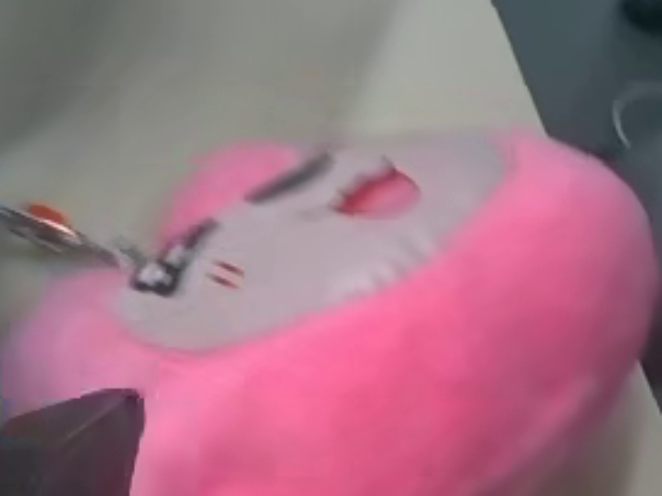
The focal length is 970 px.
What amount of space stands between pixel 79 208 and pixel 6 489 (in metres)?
0.135

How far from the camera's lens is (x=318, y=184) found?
6.31 inches

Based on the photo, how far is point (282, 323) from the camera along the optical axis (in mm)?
128

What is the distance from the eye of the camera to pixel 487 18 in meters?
0.241

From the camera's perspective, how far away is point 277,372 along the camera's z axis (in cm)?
12.2

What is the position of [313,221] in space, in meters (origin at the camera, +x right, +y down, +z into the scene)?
(-0.003, -0.004, 0.148)

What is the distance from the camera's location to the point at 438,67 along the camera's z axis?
0.231 meters

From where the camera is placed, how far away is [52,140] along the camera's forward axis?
20.9cm

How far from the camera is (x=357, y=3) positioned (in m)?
0.241

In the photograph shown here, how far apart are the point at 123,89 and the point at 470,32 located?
0.272 feet

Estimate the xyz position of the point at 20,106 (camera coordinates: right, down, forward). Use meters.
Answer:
(-0.067, -0.030, 0.213)

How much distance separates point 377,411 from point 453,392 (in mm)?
11

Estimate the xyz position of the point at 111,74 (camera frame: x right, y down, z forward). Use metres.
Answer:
(-0.049, -0.038, 0.222)

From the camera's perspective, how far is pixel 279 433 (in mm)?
120

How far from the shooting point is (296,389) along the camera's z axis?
121 mm

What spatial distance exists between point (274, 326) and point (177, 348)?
0.55 inches

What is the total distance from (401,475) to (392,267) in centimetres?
2.8
